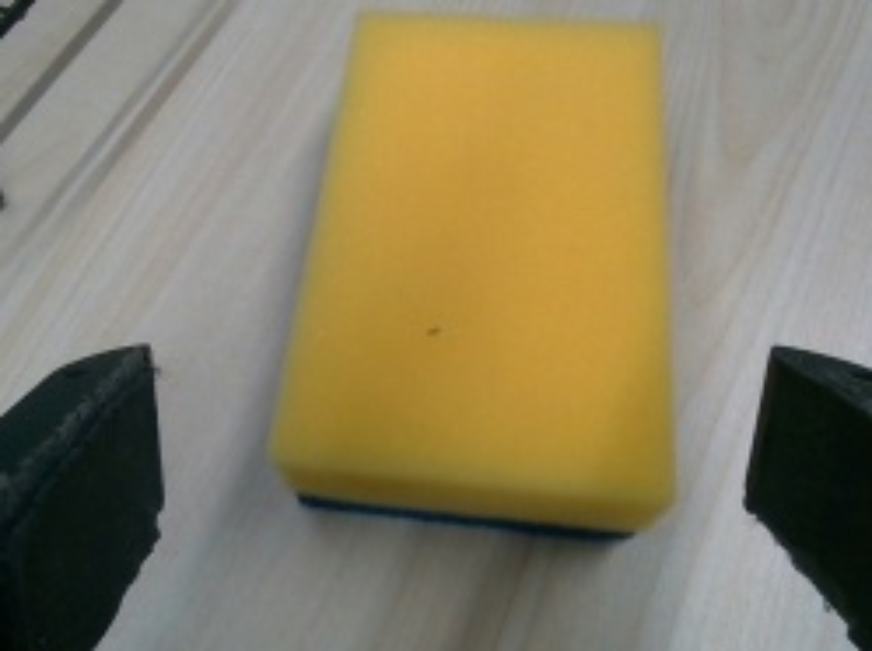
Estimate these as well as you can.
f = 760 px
(1) From this vantage point, how far off is the yellow foam sponge? Report lengths in meters. Digits only.
Solution: 0.132
(2) 0.03 metres wide hole, the yellow foam sponge pass or not
Solution: no
